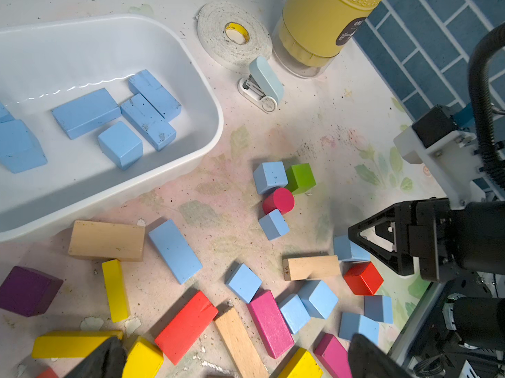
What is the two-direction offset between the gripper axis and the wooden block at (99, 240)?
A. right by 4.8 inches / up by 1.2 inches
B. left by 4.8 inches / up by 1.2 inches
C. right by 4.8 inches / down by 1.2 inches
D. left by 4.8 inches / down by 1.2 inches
D.
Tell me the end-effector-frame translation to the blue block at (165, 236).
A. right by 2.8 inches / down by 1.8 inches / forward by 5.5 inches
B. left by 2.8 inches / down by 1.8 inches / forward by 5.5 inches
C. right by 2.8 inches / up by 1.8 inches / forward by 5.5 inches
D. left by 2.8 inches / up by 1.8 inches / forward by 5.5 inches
B.
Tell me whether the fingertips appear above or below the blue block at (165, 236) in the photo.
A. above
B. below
B.
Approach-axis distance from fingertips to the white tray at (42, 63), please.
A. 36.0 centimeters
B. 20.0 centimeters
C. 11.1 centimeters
B.
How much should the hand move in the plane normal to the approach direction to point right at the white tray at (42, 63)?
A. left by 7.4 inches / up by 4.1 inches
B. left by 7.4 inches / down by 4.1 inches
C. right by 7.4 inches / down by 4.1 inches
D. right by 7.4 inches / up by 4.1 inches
A.
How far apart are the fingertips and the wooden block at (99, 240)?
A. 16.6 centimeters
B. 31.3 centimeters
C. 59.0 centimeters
A.
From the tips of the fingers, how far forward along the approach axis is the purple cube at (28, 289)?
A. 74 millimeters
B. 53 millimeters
A.
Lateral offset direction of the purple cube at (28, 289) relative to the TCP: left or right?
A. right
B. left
B.
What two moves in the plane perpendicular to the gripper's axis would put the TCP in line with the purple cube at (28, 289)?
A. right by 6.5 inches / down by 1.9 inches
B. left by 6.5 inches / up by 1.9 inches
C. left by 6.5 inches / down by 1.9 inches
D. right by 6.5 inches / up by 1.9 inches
C.
